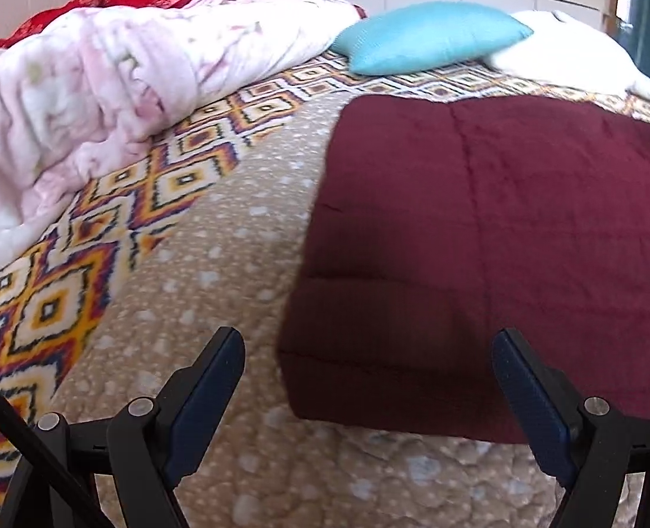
### camera-to-beige dotted cover at pixel (232, 253) minus camera-to-maroon quilt at pixel (549, 223)? Roughly is fine.
The beige dotted cover at pixel (232, 253) is 120 millimeters farther back.

### Taking depth into account, what's the distance between the maroon quilt at pixel (549, 223) and the blue pillow at pixel (432, 38)? Roughly is fine.
approx 639 millimeters

### hey which is further back, the blue pillow at pixel (432, 38) or pixel (440, 259)
The blue pillow at pixel (432, 38).

### Can you estimate how far pixel (527, 21) is from the beige dotted cover at pixel (232, 253)? Roughly is fine.
About 840 millimeters, straight-line.

